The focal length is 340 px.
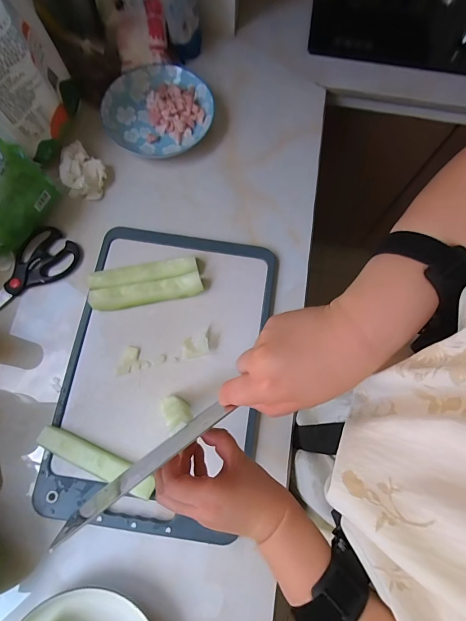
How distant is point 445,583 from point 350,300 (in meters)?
0.16

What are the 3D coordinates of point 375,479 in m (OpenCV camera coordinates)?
(0.088, 0.105, 0.212)

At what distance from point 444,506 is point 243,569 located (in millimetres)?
389

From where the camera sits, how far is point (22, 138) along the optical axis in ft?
1.70

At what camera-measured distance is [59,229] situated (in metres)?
0.57

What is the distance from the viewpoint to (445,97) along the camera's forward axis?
68.9cm

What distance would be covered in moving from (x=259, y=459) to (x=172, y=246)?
35.1 cm

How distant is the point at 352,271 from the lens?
4.574 feet

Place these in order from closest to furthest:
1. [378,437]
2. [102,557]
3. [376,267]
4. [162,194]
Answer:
1. [378,437]
2. [376,267]
3. [102,557]
4. [162,194]

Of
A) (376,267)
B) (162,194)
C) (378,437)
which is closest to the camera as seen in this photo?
(378,437)

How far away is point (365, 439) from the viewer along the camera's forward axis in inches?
9.26

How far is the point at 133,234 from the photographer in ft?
1.85

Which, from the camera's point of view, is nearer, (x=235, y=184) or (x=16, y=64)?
(x=16, y=64)

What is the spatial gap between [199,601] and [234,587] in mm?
47

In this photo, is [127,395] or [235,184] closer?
[127,395]

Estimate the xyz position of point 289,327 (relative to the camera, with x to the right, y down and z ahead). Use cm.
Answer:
(4.3, 1.3, 26.0)

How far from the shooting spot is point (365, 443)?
0.23m

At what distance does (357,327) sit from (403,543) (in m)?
0.13

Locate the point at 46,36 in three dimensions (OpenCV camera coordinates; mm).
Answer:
(-287, -423, 528)

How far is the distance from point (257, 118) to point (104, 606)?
793 millimetres

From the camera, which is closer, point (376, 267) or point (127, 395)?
point (376, 267)

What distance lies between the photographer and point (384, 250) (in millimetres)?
265

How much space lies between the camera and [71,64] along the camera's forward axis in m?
0.59
